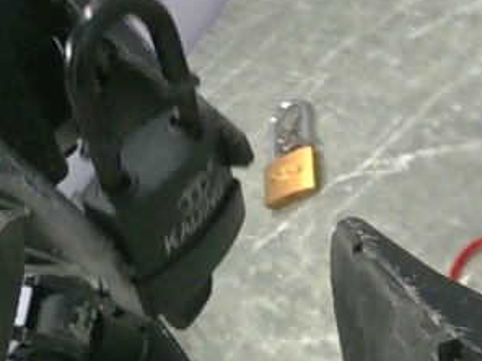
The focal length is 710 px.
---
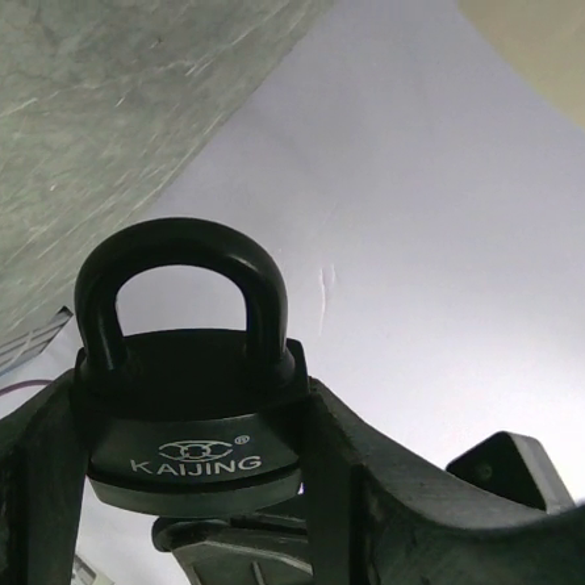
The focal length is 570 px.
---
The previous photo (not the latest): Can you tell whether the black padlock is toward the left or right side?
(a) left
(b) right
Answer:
(a) left
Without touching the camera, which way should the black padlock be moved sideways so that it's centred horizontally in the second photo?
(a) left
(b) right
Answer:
(b) right
